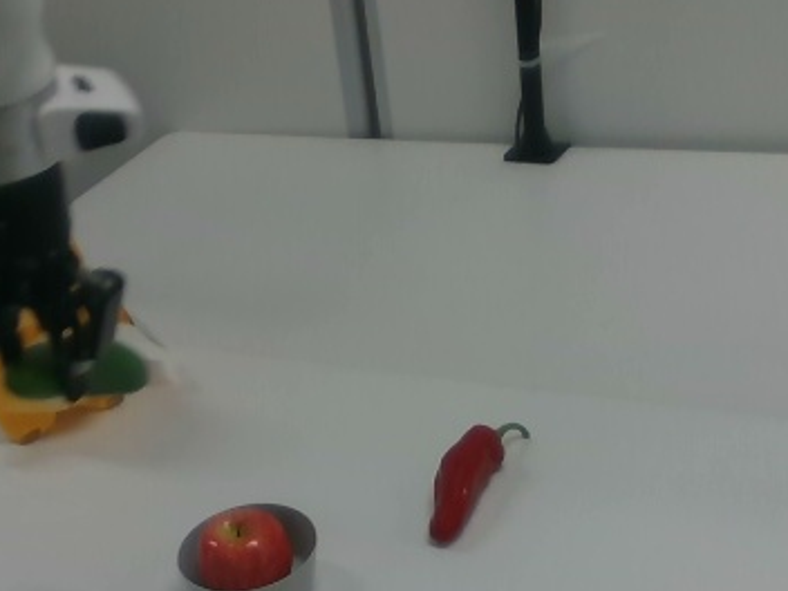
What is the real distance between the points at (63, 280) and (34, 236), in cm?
3.9
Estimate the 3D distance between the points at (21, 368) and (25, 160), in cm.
19.2
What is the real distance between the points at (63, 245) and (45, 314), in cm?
5.0
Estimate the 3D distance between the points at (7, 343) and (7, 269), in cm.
7.0
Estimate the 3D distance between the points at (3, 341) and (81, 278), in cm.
9.4
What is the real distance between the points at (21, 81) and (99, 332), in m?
0.172
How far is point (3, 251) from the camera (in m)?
0.835
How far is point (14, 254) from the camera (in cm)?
83.7
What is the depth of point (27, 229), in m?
0.831
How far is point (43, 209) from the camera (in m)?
0.832
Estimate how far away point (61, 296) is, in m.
0.878
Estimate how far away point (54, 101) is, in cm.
79.9
